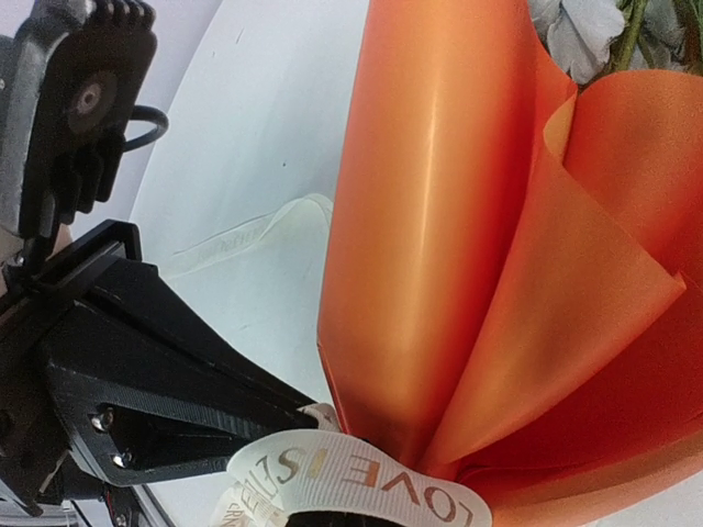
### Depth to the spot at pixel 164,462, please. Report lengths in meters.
0.097 m

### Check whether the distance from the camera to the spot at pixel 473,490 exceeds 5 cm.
Yes

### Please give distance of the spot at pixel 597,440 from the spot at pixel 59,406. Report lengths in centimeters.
13.7 cm

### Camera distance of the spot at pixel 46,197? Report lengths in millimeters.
66 mm

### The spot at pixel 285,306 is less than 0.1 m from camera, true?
No

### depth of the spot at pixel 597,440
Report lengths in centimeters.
6.7 cm

